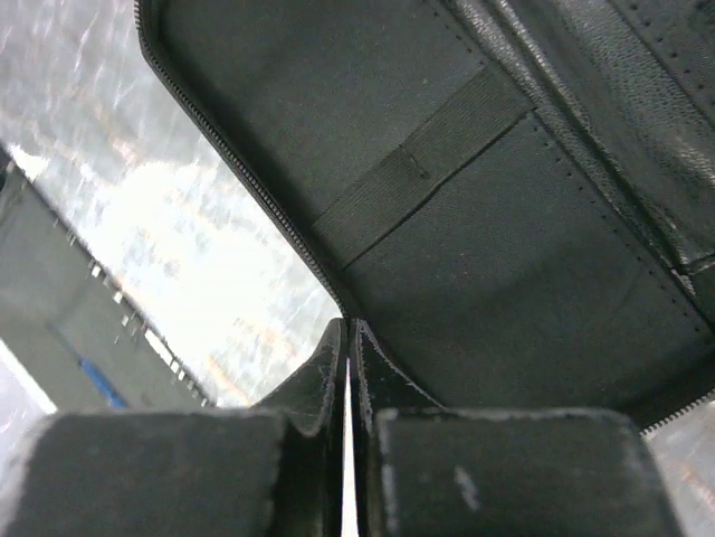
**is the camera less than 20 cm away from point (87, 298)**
no

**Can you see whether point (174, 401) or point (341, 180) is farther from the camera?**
point (174, 401)

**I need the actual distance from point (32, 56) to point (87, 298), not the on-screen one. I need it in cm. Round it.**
about 13 cm

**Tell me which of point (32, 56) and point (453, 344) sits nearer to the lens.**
point (453, 344)

